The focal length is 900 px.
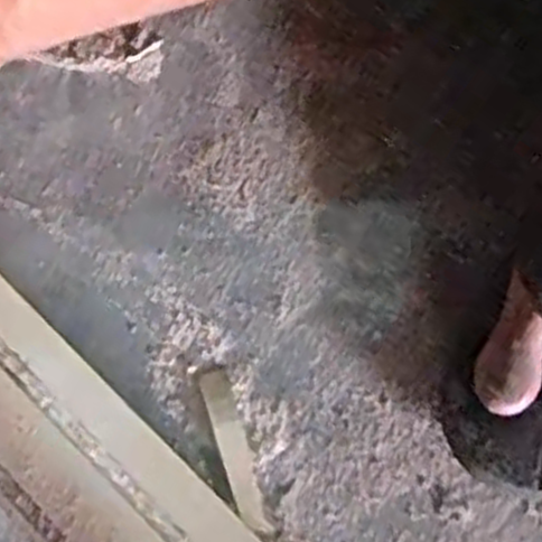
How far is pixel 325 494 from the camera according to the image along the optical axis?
0.452 meters

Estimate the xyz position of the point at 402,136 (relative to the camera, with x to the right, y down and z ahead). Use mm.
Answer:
(71, -73, 484)

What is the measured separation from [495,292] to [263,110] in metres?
0.159

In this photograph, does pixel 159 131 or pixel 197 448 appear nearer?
pixel 197 448

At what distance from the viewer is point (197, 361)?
0.464 meters

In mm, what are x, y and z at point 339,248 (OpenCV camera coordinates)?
(37, -13, 483)

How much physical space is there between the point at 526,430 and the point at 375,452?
73 mm

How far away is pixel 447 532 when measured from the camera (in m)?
0.450

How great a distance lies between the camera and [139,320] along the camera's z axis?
46.8 centimetres

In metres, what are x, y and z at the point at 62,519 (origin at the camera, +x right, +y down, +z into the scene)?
(-0.094, 0.111, 0.413)

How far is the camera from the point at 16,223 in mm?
476

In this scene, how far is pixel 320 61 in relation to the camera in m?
0.499

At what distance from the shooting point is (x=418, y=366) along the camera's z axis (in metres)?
0.465

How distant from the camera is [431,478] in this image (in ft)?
1.495

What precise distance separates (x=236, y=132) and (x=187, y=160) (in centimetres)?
3.2

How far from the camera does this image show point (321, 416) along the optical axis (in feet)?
1.513

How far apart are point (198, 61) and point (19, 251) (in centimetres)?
14.8

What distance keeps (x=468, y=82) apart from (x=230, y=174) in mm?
136

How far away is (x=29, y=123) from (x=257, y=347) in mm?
178
